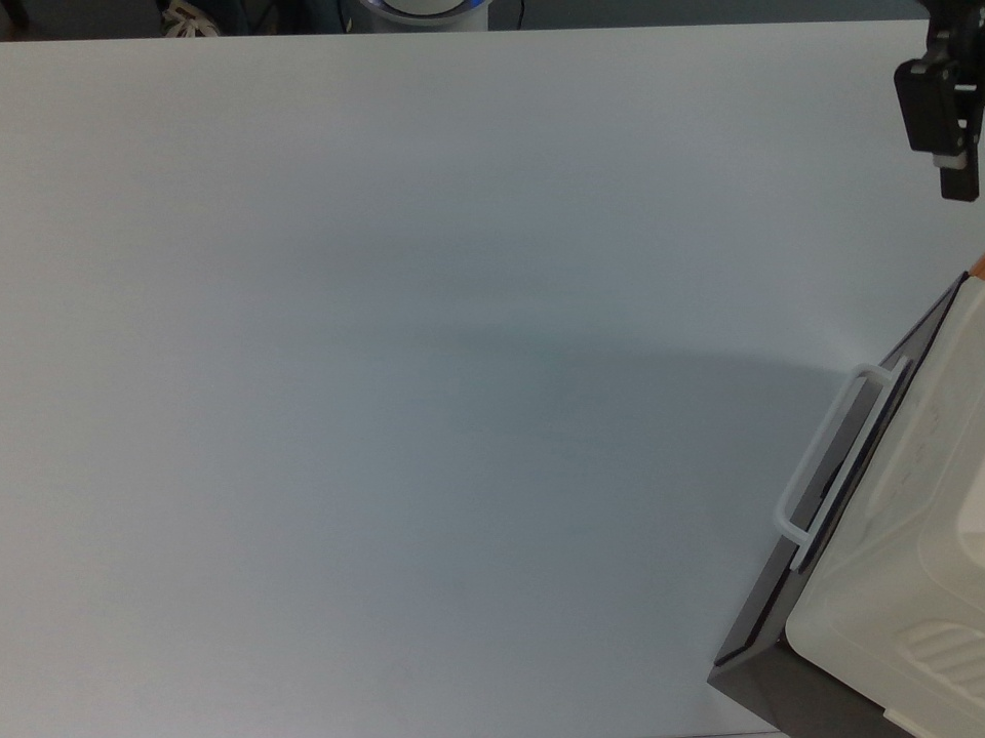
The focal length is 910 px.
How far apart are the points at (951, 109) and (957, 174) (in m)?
0.052
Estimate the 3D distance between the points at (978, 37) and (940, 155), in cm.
7.1
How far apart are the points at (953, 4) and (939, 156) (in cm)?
9.2
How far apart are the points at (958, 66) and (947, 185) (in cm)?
7.6
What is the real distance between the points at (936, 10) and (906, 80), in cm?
4.1
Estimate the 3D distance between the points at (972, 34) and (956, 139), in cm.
5.8
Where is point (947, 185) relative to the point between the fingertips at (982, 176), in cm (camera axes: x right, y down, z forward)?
-3.2, 0.9, -1.9
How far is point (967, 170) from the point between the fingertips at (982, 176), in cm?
3.8
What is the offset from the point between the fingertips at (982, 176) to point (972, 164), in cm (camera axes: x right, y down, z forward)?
-2.4, 0.0, -3.4
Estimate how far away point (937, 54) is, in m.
0.513
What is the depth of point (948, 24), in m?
0.514
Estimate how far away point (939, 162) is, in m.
0.565
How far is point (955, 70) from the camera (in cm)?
53.5
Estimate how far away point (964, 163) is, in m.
0.560
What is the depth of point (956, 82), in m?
0.544
